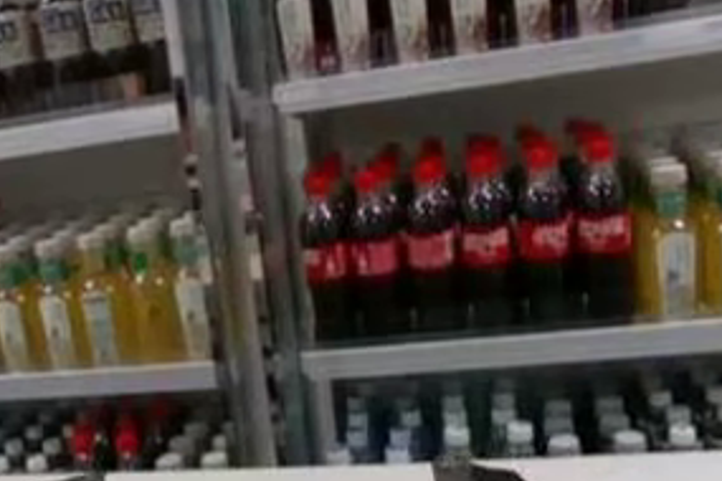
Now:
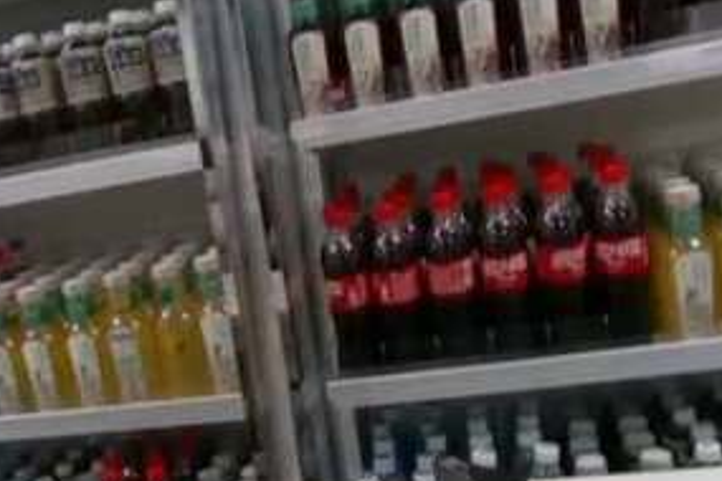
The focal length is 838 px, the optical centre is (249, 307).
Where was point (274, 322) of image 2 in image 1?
[250, 290]
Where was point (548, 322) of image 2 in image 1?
[527, 299]
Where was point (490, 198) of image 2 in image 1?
[474, 171]
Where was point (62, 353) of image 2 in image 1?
[33, 315]
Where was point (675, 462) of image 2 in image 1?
[648, 445]
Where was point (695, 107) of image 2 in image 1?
[687, 86]
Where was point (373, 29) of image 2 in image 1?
out of view
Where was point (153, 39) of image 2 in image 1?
out of view
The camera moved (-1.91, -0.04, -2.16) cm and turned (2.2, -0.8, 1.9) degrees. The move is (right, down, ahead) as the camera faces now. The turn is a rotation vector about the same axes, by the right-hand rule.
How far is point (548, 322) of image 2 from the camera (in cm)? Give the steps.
Match in image 1: (527, 299)
Lens distortion: small
Without the rotation = (527, 299) rotated by (-2.2, 0.8, -1.9) degrees = (540, 322)
Parallax in x = 540 - 548 = -8 px, too small to triangulate
Estimated depth ~ 110.5 cm
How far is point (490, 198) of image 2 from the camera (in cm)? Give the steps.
Match in image 1: (474, 171)
Lens distortion: small
Without the rotation = (474, 171) rotated by (-2.2, 0.8, -1.9) degrees = (481, 196)
Parallax in x = 481 - 490 = -9 px, too small to triangulate
Estimated depth ~ 110.6 cm
